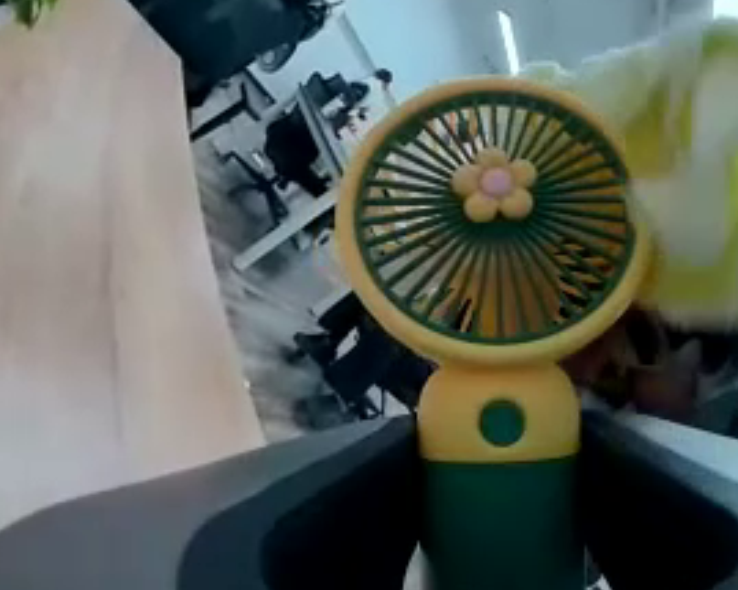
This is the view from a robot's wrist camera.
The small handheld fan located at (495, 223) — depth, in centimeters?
9.5 cm
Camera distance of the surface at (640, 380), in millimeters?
132 mm
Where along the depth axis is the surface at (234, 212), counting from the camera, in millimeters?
2809 mm
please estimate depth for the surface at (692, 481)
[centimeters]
6.1 cm
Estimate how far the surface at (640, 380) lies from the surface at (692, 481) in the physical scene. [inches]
3.2 in
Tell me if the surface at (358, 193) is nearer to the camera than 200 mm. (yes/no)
yes
